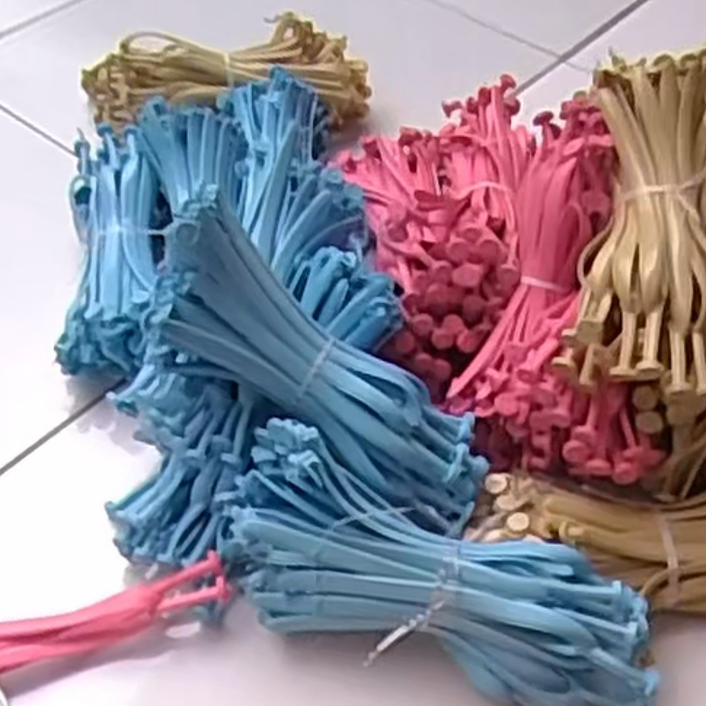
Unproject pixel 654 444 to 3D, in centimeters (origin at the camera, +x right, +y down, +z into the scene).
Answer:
(16.0, 4.9, 52.9)

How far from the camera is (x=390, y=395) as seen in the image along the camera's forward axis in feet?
1.69

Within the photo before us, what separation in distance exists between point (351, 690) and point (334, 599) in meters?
0.06

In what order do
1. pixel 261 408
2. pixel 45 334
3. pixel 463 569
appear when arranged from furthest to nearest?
pixel 45 334
pixel 261 408
pixel 463 569

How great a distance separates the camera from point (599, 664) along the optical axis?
1.531ft

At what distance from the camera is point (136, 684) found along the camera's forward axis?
0.49 meters

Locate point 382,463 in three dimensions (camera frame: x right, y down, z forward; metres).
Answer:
(0.015, 0.059, 0.519)

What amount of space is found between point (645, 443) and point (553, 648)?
121mm

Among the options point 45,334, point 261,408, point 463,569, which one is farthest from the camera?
point 45,334

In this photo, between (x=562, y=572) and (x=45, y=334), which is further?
(x=45, y=334)

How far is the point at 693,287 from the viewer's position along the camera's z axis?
500 millimetres

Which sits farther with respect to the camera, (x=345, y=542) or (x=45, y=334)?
(x=45, y=334)

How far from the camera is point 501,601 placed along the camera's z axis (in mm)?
471

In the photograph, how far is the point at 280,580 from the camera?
48.9 centimetres

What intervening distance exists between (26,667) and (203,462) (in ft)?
0.44

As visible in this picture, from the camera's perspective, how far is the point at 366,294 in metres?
0.56

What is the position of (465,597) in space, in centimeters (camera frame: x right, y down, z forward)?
(5.4, 11.8, 47.3)

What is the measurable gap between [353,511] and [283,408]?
0.07 meters

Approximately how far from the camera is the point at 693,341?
49.6 centimetres

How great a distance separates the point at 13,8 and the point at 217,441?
48.46 inches

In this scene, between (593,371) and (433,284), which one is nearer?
(593,371)

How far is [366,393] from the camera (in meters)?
0.51
